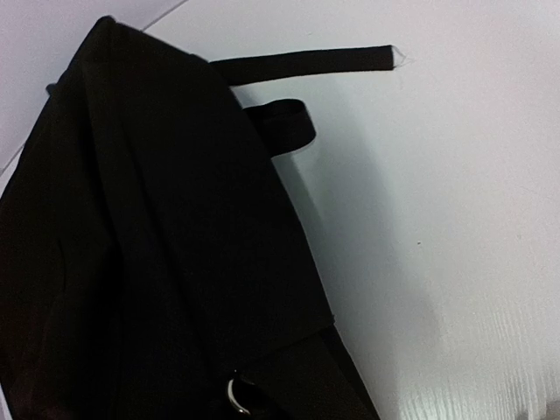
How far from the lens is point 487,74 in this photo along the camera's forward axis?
0.558ft

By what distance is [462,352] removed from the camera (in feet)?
0.463

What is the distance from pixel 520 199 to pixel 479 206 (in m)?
0.031

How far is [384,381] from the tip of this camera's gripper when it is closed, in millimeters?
103

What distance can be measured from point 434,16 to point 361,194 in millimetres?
177

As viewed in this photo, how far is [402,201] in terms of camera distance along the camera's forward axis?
17.8 centimetres

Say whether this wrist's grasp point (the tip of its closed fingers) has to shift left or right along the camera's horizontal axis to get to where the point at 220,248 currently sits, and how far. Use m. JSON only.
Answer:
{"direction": "left", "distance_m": 0.024}

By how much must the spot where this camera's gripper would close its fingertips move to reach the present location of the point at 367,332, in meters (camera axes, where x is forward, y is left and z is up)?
(0.073, -0.054, -0.023)

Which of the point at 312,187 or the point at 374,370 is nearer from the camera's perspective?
the point at 374,370

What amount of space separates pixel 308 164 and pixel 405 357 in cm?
14.2

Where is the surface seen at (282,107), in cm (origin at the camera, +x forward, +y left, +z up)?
(21.8, -0.6, 7.8)

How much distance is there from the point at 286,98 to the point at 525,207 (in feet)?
0.632

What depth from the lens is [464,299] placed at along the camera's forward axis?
0.489 ft

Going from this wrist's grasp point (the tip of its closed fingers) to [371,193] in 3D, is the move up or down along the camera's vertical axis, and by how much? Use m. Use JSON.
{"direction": "up", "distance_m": 0.062}

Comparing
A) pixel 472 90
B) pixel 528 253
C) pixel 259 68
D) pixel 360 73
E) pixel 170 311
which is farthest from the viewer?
pixel 259 68

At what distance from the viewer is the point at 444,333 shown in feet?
0.488

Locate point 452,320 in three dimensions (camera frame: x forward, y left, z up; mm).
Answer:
(149, -106, -65)

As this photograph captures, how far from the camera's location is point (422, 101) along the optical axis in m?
0.186

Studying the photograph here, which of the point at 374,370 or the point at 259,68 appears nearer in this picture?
the point at 374,370

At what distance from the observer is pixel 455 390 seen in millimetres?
136

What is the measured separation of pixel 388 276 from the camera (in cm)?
17.0

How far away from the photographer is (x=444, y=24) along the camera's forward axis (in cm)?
19.2

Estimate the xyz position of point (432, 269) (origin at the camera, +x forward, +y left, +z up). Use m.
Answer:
(0.161, -0.095, -0.035)

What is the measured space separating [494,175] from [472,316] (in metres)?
0.089

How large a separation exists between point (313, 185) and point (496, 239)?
0.126m

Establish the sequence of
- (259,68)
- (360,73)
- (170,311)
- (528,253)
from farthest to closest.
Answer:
(259,68) → (360,73) → (528,253) → (170,311)

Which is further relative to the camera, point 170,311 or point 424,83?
point 424,83
